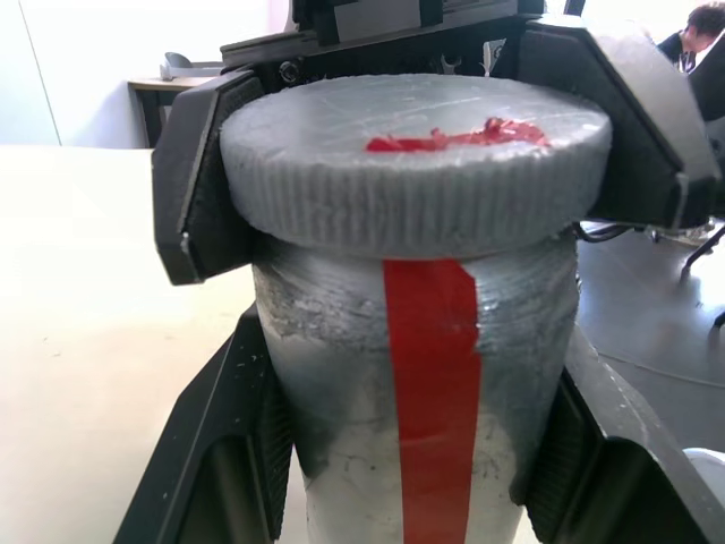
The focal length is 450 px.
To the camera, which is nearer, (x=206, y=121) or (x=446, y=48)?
(x=206, y=121)

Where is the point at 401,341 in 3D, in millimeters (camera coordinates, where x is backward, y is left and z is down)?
(-54, -5, 8)

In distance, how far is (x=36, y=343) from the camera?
0.883ft

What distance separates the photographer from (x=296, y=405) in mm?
65

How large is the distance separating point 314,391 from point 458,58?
0.232ft

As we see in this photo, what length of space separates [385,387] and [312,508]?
3.7 centimetres

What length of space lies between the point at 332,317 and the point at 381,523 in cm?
3.6

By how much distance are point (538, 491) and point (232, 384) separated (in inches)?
1.91

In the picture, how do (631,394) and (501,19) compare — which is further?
(501,19)

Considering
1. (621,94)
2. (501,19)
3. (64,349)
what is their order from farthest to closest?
1. (64,349)
2. (501,19)
3. (621,94)

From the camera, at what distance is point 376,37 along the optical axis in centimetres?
8.7

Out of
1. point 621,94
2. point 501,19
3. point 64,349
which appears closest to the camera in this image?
point 621,94

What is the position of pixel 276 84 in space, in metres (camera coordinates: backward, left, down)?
(-0.092, 0.017, -0.039)

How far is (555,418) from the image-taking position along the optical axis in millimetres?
64

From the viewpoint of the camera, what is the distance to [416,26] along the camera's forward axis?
8.7 cm

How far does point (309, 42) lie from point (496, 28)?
0.120 feet

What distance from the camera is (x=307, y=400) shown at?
0.06m

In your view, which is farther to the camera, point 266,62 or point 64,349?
point 64,349

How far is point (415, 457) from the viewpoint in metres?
0.06

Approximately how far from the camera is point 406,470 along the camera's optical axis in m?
0.06

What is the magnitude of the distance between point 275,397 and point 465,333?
0.100ft

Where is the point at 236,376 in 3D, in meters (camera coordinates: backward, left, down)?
(-0.065, 0.018, 0.015)

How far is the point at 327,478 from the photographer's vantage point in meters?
0.07
